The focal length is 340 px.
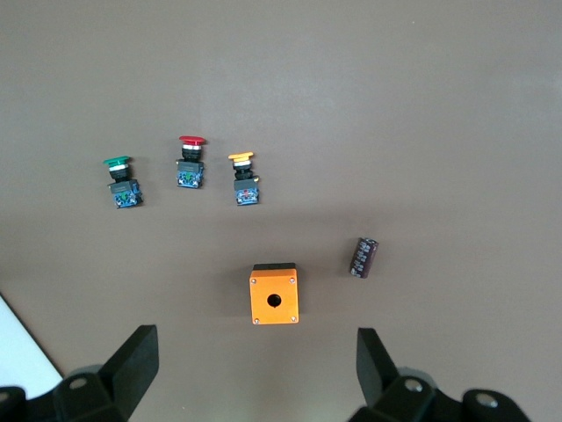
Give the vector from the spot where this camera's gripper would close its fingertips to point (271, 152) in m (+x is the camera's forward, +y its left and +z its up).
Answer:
(0.375, 0.007, 0.154)

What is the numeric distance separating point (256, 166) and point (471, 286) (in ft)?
1.37

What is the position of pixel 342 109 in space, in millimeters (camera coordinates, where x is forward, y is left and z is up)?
(525, -92, 159)

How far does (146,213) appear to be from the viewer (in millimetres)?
560

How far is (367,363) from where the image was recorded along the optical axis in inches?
5.05

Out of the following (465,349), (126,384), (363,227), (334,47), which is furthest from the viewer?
(465,349)

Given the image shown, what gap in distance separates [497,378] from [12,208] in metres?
0.90

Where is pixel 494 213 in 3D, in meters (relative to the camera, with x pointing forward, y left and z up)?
(0.554, -0.348, -0.001)

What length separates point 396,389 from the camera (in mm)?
104

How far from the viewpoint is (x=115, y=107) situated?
0.53m

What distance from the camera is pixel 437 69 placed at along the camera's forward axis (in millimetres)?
511

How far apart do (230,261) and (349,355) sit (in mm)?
272

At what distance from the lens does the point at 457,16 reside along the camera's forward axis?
1.629 ft

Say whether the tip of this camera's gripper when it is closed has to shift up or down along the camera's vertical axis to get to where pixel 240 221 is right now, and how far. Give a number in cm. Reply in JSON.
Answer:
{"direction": "up", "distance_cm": 4.4}

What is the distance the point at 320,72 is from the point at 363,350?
464 millimetres

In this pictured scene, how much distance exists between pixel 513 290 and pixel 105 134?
0.73 metres

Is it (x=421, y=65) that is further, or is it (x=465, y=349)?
(x=465, y=349)

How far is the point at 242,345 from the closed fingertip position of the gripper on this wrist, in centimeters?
48.1

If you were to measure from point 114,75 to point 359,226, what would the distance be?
0.45m

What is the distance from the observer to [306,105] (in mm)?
524

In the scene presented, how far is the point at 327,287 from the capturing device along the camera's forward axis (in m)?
0.58

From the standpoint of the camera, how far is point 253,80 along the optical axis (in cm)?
51.8

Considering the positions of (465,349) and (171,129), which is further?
(465,349)

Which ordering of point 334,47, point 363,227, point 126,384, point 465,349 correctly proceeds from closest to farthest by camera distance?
point 126,384 < point 334,47 < point 363,227 < point 465,349

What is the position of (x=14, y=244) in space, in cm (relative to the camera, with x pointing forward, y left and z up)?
(57.3, 45.8, -5.5)

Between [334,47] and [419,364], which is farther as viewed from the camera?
[419,364]

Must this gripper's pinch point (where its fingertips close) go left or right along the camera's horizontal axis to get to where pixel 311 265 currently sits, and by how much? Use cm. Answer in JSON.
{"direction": "right", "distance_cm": 5.8}
